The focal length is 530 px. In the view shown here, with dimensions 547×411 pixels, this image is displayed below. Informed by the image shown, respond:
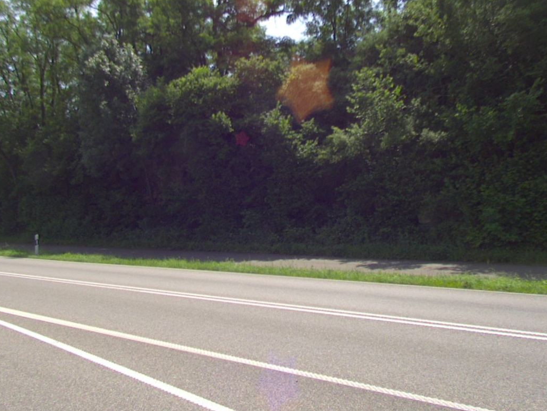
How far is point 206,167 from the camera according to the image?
2618 cm

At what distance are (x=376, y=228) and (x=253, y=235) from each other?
5.87 m

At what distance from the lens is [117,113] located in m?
28.7

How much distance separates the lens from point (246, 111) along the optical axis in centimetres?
2572

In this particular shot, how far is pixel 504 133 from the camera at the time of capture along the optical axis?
18.4 metres

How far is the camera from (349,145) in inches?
872

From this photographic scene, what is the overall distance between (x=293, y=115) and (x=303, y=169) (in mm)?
4187

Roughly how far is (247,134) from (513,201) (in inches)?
483

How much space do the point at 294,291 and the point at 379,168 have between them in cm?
1164

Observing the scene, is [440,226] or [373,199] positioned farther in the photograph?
[373,199]

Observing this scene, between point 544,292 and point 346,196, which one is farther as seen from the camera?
point 346,196

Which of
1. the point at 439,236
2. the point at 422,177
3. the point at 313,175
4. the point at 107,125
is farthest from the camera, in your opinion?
the point at 107,125

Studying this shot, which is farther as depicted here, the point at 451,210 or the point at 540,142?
the point at 451,210

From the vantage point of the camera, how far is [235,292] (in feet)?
35.7

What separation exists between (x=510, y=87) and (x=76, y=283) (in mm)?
16795

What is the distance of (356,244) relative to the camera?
21519 mm

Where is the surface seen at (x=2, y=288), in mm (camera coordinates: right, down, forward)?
(-6392, 1885, 11927)

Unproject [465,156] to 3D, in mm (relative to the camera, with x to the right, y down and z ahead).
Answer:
(6908, -1727, 19722)

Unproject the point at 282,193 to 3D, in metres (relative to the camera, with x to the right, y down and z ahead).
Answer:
(0.38, -0.50, 24.32)

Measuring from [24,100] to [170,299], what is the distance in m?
38.6

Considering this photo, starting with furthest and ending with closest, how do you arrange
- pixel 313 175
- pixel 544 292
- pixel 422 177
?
pixel 313 175 → pixel 422 177 → pixel 544 292

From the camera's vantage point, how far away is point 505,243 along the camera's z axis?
18157 mm

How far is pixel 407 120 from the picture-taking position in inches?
846
